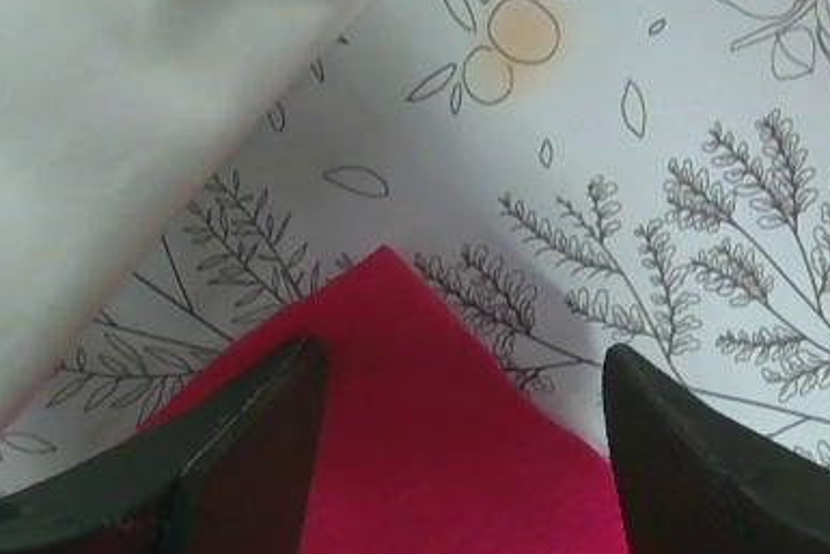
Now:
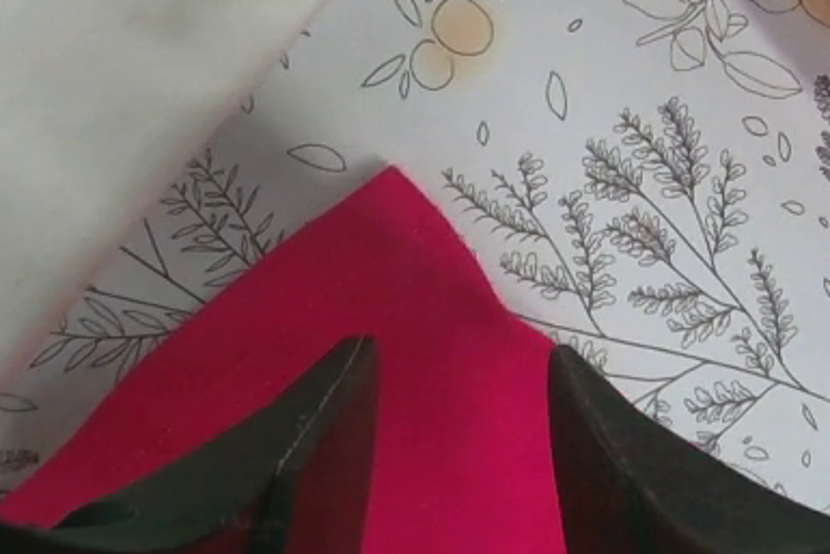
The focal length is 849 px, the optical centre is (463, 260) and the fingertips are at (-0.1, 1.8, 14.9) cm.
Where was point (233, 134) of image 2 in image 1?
[259, 157]
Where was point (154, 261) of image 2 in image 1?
[176, 295]
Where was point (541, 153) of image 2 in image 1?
[615, 176]
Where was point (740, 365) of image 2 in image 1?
out of view
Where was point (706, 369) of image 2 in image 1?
[807, 427]
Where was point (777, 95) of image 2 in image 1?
out of view
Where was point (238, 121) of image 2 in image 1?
[269, 141]
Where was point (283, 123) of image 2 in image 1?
[319, 142]
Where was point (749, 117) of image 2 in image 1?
out of view
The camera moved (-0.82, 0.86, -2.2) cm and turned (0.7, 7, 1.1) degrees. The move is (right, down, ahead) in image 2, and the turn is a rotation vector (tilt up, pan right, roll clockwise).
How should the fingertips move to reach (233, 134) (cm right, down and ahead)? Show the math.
In image 1: (259, 157)
Lens distortion: small
Corrected for the turn = (259, 157) rotated by (-0.7, -7, -1.1) degrees = (144, 169)
Shift in x = 144 - 233 = -89 px
Pixels from centre = 144 - 463 = -319 px
Depth = (focal length * move right - pixels from centre * move ahead) / shift = (849 * (-0.82) - (-319) * (-2.2)) / (-89) = (-696.18 - 701.8) / (-89) = -1397.98 / (-89) = 15.7 cm
Right of the camera = (x - centre x) * depth / focal length = (233 - 463) * 15.7 / 849 = -4.3 cm
Down from the camera = (y - centre y) * depth / focal length = (134 - 260) * 15.7 / 849 = -2.3 cm
From the fingertips = (right, down, depth) - fingertips = (-4.3, -2.3, 15.7) - (-0.1, 1.8, 14.9) = (-4.2, -4.1, 0.8) cm
Is that point where the fingertips would close? no
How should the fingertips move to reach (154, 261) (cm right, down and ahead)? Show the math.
In image 1: (176, 295)
Lens distortion: small
Corrected for the turn = (176, 295) rotated by (-0.7, -7, -1.1) degrees = (55, 314)
Shift in x = 55 - 154 = -99 px
Pixels from centre = 55 - 463 = -408 px
Depth = (focal length * move right - pixels from centre * move ahead) / shift = (849 * (-0.82) - (-408) * (-2.2)) / (-99) = (-696.18 - 897.6) / (-99) = -1593.78 / (-99) = 16.1 cm
Right of the camera = (x - centre x) * depth / focal length = (154 - 463) * 16.1 / 849 = -5.9 cm
Down from the camera = (y - centre y) * depth / focal length = (261 - 260) * 16.1 / 849 = 0.0 cm
From the fingertips = (right, down, depth) - fingertips = (-5.9, 0.0, 16.1) - (-0.1, 1.8, 14.9) = (-5.8, -1.8, 1.2) cm
Is that point where the fingertips would close? no
